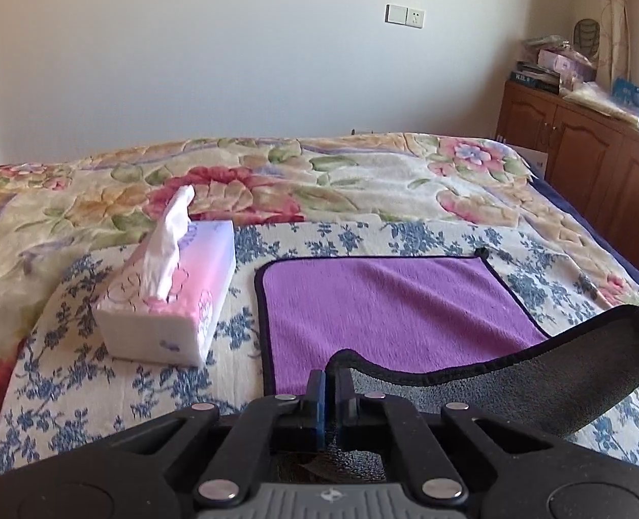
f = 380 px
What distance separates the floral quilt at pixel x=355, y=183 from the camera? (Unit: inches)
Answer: 27.5 inches.
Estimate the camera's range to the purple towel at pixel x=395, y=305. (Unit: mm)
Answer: 360 millimetres.
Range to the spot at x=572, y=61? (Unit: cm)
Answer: 121.8 centimetres.
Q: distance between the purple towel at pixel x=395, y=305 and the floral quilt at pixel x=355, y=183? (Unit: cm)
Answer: 38.7 centimetres.
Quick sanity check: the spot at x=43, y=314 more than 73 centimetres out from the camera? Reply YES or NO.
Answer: NO.
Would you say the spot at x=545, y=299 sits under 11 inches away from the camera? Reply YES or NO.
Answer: NO.
